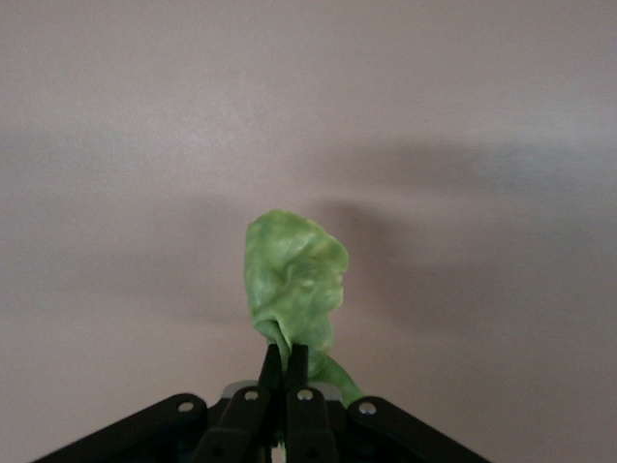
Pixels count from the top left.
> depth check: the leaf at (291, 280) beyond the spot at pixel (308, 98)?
no
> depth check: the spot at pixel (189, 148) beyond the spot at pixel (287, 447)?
yes
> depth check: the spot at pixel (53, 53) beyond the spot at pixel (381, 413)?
yes
